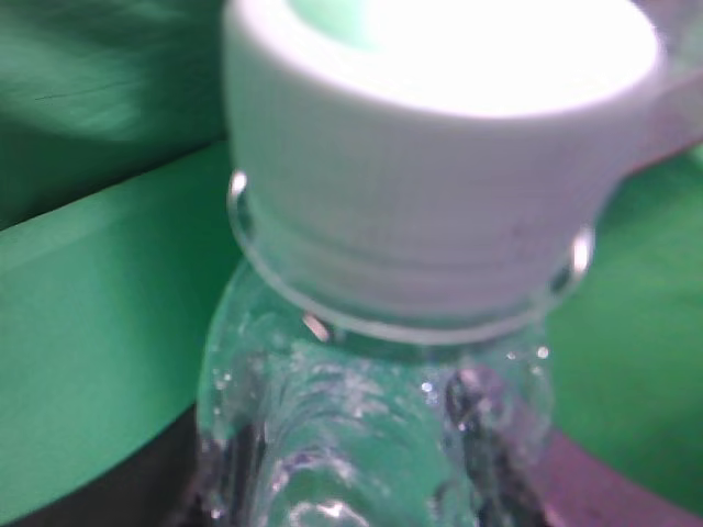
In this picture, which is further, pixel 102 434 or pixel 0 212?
pixel 0 212

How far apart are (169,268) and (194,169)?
5.58 inches

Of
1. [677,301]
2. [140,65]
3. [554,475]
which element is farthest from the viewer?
[140,65]

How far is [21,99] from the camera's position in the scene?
1.678 feet

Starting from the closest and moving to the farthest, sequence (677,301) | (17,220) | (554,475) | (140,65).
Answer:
1. (554,475)
2. (677,301)
3. (140,65)
4. (17,220)

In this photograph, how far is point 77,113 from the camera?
0.553 meters

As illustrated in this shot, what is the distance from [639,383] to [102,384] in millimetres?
464

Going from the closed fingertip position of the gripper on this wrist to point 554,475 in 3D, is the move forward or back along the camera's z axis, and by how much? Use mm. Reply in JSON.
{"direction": "back", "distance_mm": 49}

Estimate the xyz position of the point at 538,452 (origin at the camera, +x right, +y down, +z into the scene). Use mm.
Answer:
(27, 30, 78)

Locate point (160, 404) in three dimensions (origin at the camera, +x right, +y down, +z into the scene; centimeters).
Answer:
(-16.9, 14.1, 48.3)

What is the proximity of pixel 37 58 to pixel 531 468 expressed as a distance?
0.570 meters

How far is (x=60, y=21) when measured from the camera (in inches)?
19.70

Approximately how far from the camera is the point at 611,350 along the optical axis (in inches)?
17.95

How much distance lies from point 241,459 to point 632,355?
45.4 centimetres

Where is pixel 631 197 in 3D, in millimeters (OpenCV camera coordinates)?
(279, -48, 544)

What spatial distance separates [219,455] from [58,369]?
51.7 cm

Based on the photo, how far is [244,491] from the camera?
0.245 ft

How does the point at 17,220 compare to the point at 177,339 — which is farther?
the point at 17,220

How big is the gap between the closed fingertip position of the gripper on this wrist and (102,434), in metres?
0.436

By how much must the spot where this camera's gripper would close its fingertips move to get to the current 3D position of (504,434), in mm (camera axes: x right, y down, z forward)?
(21, -3, -38)

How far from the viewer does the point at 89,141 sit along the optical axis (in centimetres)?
58.3

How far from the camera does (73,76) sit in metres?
0.529

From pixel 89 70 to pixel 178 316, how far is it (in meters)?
0.257

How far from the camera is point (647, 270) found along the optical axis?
495 mm

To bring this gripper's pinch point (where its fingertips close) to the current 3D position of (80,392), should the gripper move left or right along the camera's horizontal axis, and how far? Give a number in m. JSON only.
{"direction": "left", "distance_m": 0.250}

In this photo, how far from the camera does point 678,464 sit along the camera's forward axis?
400 millimetres

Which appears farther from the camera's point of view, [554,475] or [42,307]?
[42,307]
